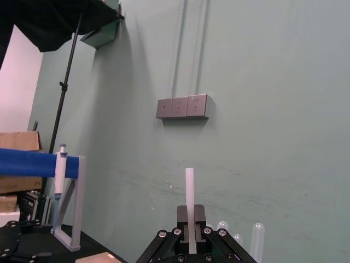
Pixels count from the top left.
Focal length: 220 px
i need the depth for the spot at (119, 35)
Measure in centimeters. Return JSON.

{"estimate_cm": 140.0}

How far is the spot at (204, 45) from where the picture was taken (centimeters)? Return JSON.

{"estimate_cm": 92.2}

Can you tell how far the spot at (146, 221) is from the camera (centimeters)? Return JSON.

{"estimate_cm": 95.0}

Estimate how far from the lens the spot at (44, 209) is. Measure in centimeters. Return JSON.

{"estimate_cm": 144.9}

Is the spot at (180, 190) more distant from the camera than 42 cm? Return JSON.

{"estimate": true}

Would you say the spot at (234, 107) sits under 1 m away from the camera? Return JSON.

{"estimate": true}

